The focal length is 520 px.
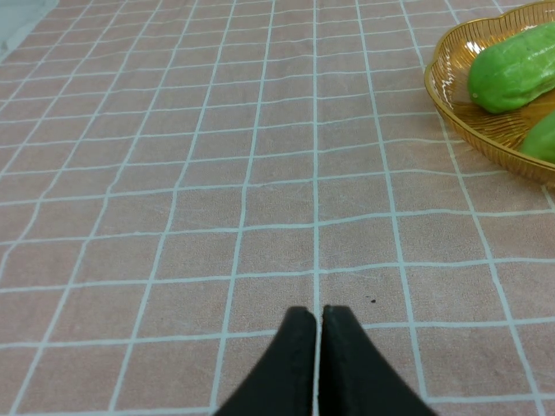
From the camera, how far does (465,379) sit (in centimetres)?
23.0

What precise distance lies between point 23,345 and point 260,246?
134mm

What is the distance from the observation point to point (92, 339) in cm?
27.7

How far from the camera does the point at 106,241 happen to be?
0.332 meters

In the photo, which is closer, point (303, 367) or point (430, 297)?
point (303, 367)

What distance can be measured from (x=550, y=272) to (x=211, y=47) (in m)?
0.388

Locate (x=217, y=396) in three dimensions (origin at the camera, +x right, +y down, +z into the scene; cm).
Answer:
(-2.8, 8.7, 24.2)

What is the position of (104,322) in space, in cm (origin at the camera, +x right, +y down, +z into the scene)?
(-9.2, 6.1, 28.4)

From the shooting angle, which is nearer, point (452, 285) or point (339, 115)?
point (452, 285)

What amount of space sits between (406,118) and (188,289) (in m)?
0.210

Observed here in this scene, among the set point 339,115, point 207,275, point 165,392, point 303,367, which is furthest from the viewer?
point 339,115

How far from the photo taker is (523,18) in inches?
16.12

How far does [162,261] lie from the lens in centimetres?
31.2

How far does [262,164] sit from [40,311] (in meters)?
0.166

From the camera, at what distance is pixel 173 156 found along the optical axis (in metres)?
0.394

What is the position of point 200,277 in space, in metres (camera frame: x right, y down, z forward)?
(-0.043, 0.040, 0.299)

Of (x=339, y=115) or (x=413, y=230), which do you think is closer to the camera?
(x=413, y=230)

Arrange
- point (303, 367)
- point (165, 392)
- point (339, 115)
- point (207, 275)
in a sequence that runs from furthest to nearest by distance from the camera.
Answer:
point (339, 115) > point (207, 275) > point (165, 392) > point (303, 367)

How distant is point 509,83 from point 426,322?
0.612ft

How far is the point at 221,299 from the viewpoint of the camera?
0.934ft

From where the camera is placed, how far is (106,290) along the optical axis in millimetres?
301

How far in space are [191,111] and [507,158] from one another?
9.99 inches

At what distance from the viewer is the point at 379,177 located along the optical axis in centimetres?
34.2
